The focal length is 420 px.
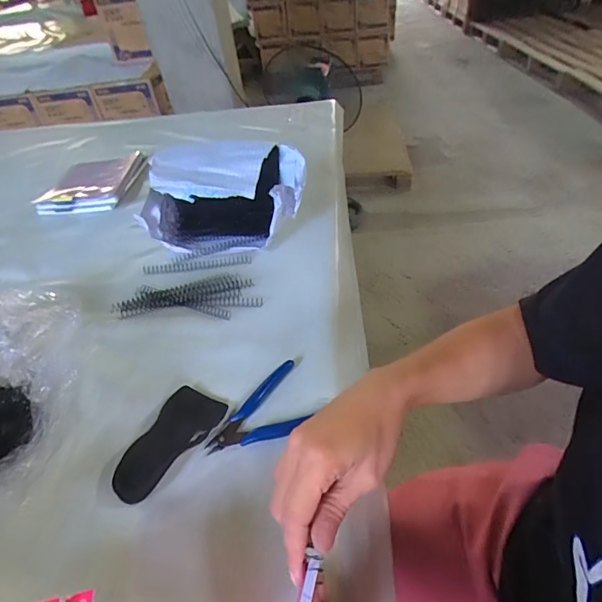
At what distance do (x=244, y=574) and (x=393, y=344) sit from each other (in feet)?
3.959

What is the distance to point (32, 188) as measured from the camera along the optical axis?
827 millimetres

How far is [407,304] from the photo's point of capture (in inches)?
65.40

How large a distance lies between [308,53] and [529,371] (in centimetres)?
142.8

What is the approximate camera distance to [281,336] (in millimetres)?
501

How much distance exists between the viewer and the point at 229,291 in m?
0.567

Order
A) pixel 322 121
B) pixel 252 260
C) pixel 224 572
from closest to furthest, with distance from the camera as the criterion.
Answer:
1. pixel 224 572
2. pixel 252 260
3. pixel 322 121

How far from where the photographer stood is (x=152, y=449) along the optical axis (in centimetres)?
39.8

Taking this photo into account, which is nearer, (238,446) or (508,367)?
(508,367)

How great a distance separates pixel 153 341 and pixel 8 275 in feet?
1.102

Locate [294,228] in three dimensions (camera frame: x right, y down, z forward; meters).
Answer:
(-0.009, -0.107, 0.628)

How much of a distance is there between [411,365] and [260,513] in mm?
181

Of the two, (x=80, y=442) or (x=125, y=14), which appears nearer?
(x=80, y=442)

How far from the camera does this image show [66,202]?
0.766 meters

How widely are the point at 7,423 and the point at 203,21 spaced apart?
4.689ft

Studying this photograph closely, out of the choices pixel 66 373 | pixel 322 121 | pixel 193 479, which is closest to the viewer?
pixel 193 479

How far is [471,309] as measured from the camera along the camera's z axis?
1657 millimetres

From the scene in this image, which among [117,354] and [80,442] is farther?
[117,354]

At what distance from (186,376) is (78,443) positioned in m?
0.121

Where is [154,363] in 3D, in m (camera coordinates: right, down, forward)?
(-0.170, 0.072, 0.492)

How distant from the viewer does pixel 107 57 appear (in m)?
1.905

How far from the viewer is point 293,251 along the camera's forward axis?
60.3 centimetres

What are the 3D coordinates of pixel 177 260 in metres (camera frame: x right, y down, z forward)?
(-0.183, -0.060, 0.625)
